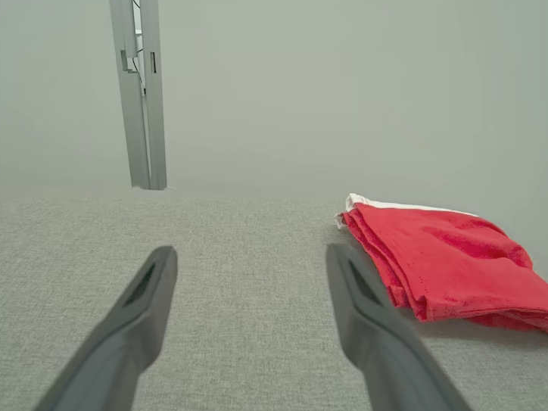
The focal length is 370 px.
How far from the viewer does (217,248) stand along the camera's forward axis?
34.2cm

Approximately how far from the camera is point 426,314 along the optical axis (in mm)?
262

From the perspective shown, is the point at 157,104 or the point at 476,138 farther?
the point at 476,138

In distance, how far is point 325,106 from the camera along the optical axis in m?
0.73

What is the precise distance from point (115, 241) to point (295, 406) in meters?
0.22

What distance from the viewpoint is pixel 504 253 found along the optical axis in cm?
34.9

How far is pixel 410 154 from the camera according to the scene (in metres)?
0.79

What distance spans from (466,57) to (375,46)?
0.546 feet

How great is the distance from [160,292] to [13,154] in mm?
812

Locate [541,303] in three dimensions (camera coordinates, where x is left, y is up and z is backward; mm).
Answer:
(-181, -67, -265)

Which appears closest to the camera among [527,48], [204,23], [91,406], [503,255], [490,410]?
[91,406]

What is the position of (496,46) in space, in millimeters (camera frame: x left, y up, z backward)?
(-392, 281, -707)

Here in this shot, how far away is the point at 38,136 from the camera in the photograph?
70.3cm

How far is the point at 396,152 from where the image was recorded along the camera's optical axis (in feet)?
2.56

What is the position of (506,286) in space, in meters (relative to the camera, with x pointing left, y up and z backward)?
(-0.167, -0.059, -0.282)

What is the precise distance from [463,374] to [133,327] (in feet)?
0.82

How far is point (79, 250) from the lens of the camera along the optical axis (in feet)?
1.03

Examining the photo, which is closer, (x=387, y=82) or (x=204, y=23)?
(x=204, y=23)

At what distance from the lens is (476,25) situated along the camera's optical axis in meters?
0.69

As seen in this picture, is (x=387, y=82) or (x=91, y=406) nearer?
(x=91, y=406)

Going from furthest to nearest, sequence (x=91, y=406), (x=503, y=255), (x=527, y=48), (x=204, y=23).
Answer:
(x=527, y=48) > (x=204, y=23) > (x=503, y=255) > (x=91, y=406)

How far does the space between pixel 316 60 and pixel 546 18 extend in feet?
1.31

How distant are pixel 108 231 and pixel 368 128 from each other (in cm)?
56.0
